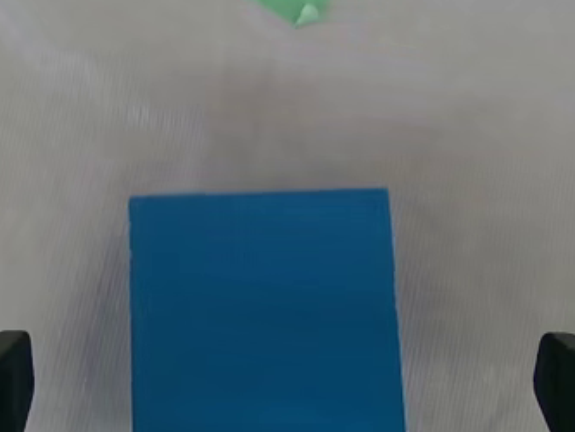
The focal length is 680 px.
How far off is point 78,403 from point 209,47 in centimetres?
7.8

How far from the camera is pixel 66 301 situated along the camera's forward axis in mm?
132

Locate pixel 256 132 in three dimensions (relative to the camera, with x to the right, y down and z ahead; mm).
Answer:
(-7, -17, 141)

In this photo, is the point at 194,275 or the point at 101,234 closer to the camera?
the point at 194,275

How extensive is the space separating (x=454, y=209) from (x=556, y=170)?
0.072 feet

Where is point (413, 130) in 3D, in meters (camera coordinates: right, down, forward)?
(0.025, -0.017, 0.142)

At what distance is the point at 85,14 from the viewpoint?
144 mm

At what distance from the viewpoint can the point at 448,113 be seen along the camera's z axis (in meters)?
0.143

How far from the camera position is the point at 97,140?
0.139 meters

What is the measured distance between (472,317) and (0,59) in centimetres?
11.1

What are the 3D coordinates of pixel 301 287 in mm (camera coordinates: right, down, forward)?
(2, 10, 97)

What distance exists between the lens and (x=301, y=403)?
94mm

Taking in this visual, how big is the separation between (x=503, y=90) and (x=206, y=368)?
0.290ft

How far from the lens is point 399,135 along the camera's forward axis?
0.142 metres

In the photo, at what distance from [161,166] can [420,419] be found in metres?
0.071

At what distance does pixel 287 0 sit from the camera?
0.481ft

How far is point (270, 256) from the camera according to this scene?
97 millimetres

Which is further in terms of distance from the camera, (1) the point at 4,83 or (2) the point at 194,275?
(1) the point at 4,83

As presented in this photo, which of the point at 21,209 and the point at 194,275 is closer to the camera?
the point at 194,275

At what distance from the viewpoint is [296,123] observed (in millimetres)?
142

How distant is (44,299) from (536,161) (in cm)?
10.2
